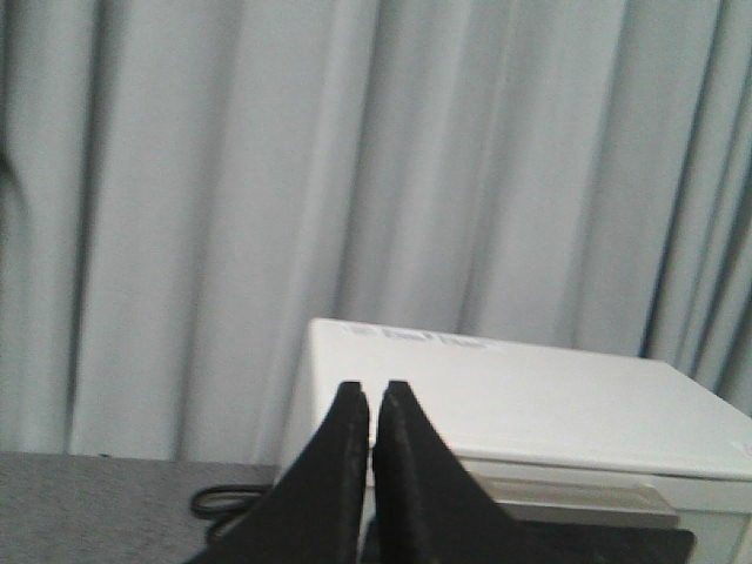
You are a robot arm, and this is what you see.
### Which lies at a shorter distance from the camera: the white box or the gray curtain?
white box

